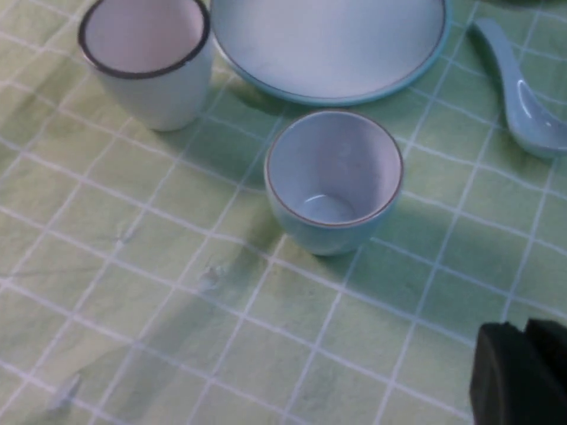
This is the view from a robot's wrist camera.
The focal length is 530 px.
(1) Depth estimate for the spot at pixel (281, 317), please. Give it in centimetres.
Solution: Somewhere near 32.3 centimetres.
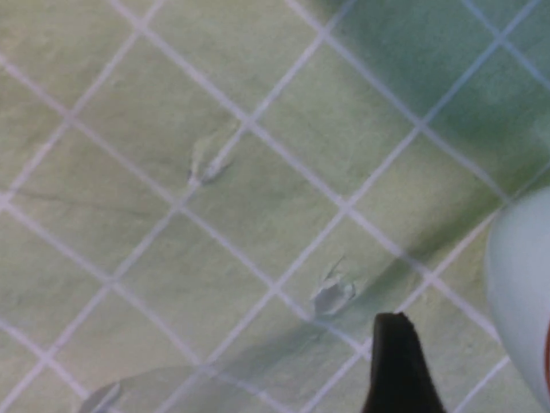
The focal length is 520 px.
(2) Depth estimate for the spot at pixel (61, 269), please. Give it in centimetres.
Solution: Somewhere near 20.2 centimetres.
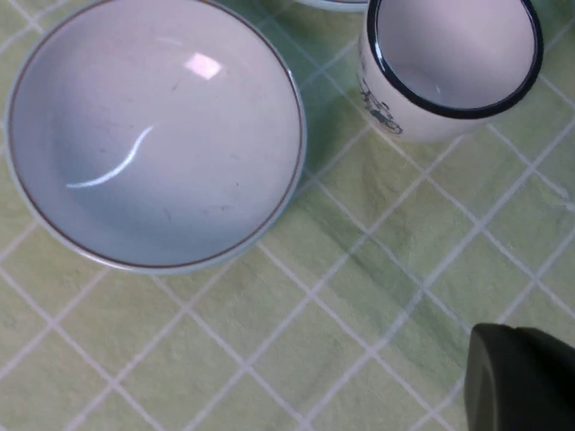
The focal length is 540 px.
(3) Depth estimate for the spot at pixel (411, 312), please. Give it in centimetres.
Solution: Somewhere near 27.4 centimetres.
